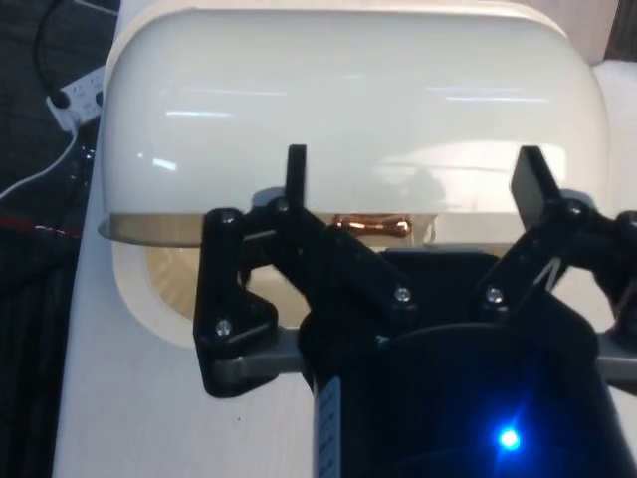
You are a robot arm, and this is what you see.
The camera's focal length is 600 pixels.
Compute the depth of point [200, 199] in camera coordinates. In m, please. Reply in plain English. 0.324 meters, roughly.
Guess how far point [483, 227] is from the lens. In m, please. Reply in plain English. Point [483, 227] sits about 0.337 meters away.
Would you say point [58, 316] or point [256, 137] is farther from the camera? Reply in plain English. Point [58, 316] sits farther back.
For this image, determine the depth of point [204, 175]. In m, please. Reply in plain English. Its depth is about 0.325 meters.
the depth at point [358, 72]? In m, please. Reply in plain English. Maybe 0.336 meters.
